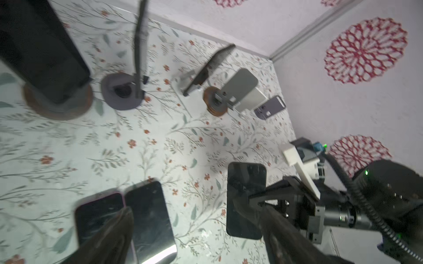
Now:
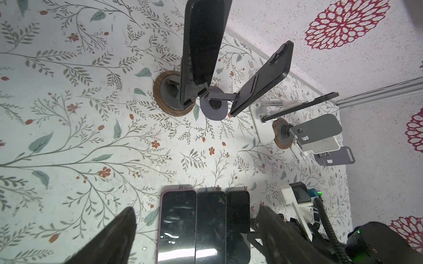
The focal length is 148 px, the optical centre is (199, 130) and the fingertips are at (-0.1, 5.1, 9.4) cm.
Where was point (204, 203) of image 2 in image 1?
[135, 201]
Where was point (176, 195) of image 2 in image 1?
[94, 205]
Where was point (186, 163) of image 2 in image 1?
[99, 167]
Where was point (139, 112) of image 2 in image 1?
[8, 129]
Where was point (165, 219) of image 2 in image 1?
[84, 236]
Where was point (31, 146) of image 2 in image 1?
out of view
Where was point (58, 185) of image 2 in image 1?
out of view
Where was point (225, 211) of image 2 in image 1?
[163, 199]
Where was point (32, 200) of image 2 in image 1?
out of view
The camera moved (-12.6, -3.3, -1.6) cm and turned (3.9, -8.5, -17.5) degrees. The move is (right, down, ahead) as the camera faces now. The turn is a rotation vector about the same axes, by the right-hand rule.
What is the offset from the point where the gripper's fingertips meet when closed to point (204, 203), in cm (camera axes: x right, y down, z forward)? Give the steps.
Same point in image 1: (135, 201)
Lens distortion: small
With the camera's turn undone = (135, 201) rotated by (-3.9, 8.5, 17.5) degrees = (139, 190)
Shift in x = 139 - 204 = -65 px
Pixels from centre = 139 - 199 = -60 px
Depth = (focal length × move right - pixels from centre × move ahead) / shift = (148 × (-12.6) - (-60) × (-1.6)) / (-65) = (-1864.8 - 96) / (-65) = -1960.8 / (-65) = 30.2 cm
Right of the camera ≈ 1.1 cm
Down from the camera ≈ 13.9 cm
Offset = (right, down, depth) - fingertips = (1.1, 13.9, 30.2) - (-0.1, 5.1, 9.4) = (1.2, 8.8, 20.8) cm
Would closing now pinch that exact spot? no
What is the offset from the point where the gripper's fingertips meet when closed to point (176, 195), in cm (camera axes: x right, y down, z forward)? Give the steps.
Same point in image 1: (94, 205)
Lens distortion: small
With the camera's turn undone = (94, 205) rotated by (-3.9, 8.5, 17.5) degrees = (104, 180)
Shift in x = 104 - 176 = -72 px
Pixels from centre = 104 - 199 = -95 px
Depth = (focal length × move right - pixels from centre × move ahead) / shift = (148 × (-12.6) - (-95) × (-1.6)) / (-72) = (-1864.8 - 152) / (-72) = -2016.8 / (-72) = 28.0 cm
Right of the camera ≈ -4.2 cm
Down from the camera ≈ 11.4 cm
Offset = (right, down, depth) - fingertips = (-4.2, 11.4, 28.0) - (-0.1, 5.1, 9.4) = (-4.1, 6.3, 18.6) cm
Would closing now pinch that exact spot? no
